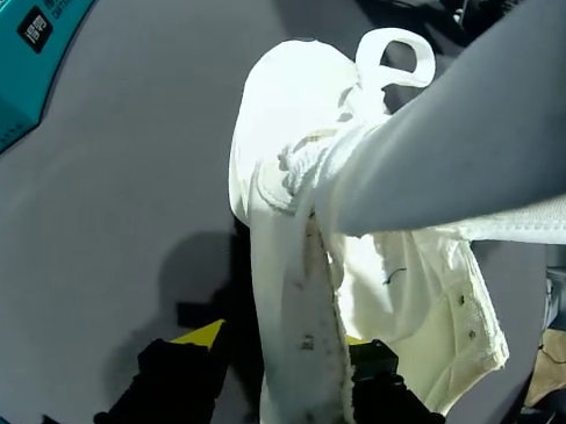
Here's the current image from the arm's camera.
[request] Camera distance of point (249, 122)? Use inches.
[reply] around 6.3 in
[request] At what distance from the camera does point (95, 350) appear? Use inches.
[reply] around 5.1 in
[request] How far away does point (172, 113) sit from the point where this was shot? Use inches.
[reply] around 6.6 in
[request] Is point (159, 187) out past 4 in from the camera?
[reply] yep
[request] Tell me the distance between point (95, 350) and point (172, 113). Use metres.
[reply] around 0.199 m
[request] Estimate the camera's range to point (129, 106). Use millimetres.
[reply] around 166 mm
